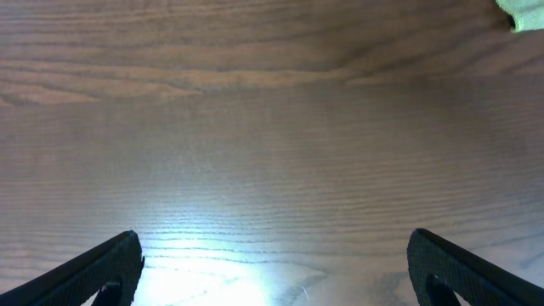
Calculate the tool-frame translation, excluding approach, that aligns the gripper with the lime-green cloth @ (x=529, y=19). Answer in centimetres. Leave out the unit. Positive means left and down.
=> (-23.1, -7.7)
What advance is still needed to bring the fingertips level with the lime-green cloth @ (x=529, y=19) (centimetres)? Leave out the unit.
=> 20.2
